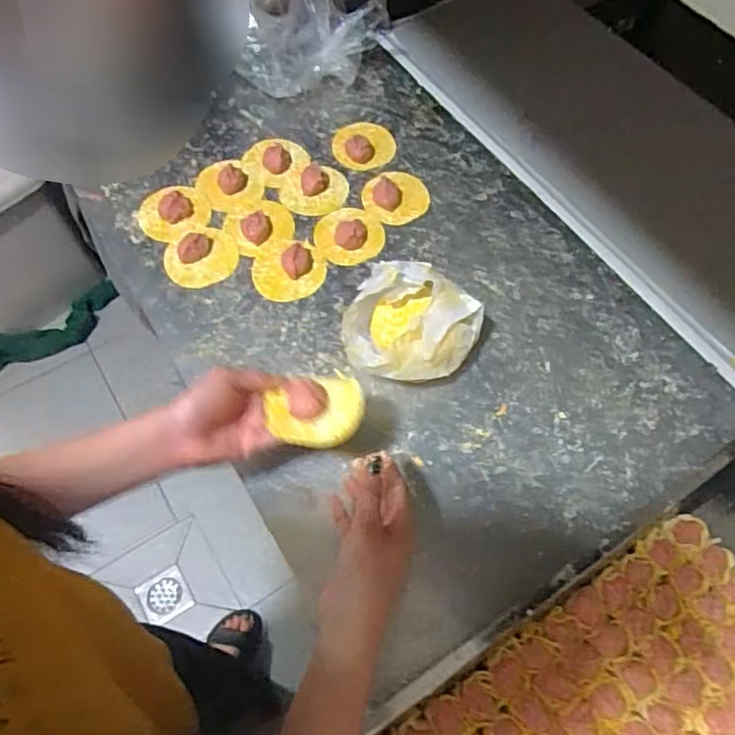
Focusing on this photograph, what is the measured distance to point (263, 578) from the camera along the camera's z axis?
1.294 meters

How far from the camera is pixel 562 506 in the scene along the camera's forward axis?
0.556 meters

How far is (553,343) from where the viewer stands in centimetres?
63.8

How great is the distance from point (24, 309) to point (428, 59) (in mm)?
1192

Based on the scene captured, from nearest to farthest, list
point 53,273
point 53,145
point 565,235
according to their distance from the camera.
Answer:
point 565,235 → point 53,145 → point 53,273

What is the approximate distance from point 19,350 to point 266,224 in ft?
3.734

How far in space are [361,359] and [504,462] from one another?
17.4cm

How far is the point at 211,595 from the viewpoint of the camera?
4.202ft

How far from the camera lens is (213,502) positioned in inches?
53.63

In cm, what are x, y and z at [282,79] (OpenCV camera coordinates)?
(-11.1, -38.3, 78.4)

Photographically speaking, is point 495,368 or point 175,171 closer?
point 495,368

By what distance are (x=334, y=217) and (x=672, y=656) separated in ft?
1.848

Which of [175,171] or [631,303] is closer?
[631,303]

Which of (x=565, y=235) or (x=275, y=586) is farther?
(x=275, y=586)

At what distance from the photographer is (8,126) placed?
1248 millimetres

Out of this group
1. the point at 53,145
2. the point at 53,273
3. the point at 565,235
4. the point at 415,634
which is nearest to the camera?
the point at 415,634

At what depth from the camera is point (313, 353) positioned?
0.640m

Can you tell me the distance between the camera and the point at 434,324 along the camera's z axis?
57.2 cm

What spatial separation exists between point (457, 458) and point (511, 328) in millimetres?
166

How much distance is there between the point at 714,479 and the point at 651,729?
0.222 meters

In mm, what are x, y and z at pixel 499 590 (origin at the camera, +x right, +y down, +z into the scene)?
(119, 199, 526)

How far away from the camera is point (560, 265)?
68.4cm

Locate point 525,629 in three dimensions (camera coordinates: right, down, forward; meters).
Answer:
(0.129, 0.213, 0.479)
